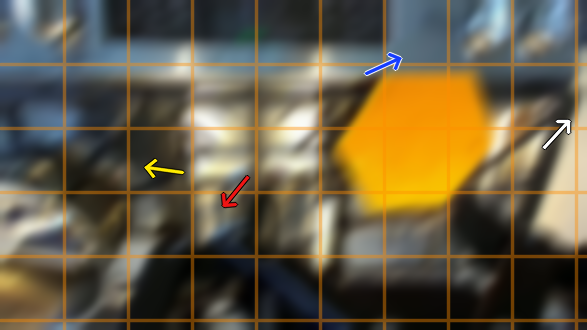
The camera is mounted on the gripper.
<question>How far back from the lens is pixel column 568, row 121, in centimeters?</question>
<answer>Roughly 40.6 centimeters.</answer>
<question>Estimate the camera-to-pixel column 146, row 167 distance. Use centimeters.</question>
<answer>Estimated at 39.6 centimeters.</answer>
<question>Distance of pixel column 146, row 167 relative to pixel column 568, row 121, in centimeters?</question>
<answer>Roughly 50.8 centimeters in a straight line.</answer>
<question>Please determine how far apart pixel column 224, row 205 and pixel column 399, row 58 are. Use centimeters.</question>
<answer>approx 28.7 centimeters</answer>
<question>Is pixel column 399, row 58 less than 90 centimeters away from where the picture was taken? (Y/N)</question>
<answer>Y.</answer>
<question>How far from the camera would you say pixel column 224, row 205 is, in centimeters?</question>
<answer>The camera is 45.9 centimeters from pixel column 224, row 205.</answer>
